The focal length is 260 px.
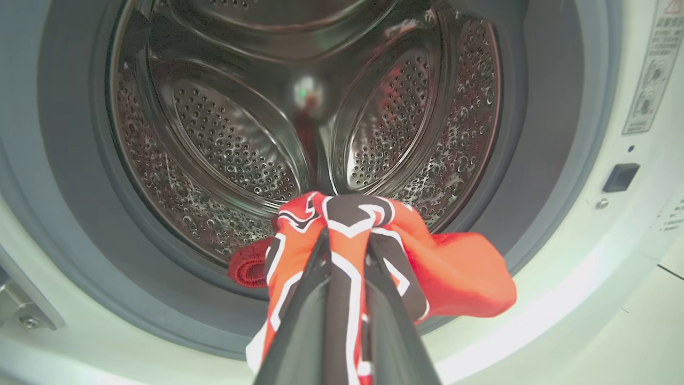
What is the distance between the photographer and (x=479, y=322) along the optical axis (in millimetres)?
222

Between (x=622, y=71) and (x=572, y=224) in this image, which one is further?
(x=572, y=224)

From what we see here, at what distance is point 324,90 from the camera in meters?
0.405

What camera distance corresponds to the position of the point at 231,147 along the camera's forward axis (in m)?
0.446

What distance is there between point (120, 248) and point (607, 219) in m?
0.329

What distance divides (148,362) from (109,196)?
108mm

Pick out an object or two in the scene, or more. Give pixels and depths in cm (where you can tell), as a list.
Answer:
- cloth (459, 278)
- steel drum (229, 144): 44.5 cm

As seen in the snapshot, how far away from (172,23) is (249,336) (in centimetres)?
40.2

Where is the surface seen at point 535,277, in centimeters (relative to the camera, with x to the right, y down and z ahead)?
(15.4, 7.1, 20.0)

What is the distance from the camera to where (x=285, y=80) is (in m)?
0.399

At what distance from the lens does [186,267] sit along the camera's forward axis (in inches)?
7.97

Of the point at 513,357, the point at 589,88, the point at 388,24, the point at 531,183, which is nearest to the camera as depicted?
the point at 589,88

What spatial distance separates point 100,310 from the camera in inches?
5.19

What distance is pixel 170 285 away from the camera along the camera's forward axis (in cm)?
17.7

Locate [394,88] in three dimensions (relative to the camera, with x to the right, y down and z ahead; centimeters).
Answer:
(8.2, -14.9, 39.1)

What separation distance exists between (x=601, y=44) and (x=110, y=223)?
273 millimetres

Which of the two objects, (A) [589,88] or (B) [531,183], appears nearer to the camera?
(A) [589,88]

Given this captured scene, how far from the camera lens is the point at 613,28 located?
107mm
